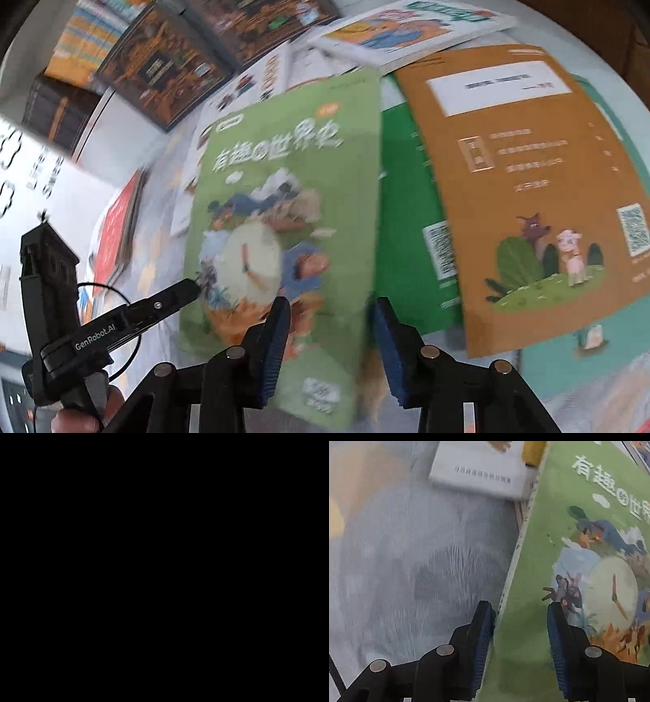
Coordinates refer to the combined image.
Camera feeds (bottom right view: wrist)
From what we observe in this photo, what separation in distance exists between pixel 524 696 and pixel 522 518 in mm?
110

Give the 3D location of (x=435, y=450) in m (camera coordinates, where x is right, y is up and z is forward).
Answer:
(-0.038, 0.079, 0.132)

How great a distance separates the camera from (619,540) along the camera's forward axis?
151mm

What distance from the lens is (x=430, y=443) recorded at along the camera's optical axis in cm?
13.1

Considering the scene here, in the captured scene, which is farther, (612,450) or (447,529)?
(612,450)

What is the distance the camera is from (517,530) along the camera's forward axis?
0.471ft

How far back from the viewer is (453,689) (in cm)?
6.9

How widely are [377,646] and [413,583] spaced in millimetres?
39

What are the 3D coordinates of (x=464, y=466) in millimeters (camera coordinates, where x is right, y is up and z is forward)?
(-17, 65, 131)

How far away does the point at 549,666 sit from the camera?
0.122 meters

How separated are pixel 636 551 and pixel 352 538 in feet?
0.659

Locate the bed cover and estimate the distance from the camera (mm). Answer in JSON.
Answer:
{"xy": [355, 511], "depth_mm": 107}

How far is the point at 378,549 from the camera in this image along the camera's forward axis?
110mm

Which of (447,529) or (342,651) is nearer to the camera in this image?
(342,651)

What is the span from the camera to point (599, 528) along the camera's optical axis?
0.475 ft

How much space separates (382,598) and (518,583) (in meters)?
0.072

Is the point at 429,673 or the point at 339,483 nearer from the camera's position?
the point at 429,673

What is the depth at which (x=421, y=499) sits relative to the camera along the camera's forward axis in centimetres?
12.3
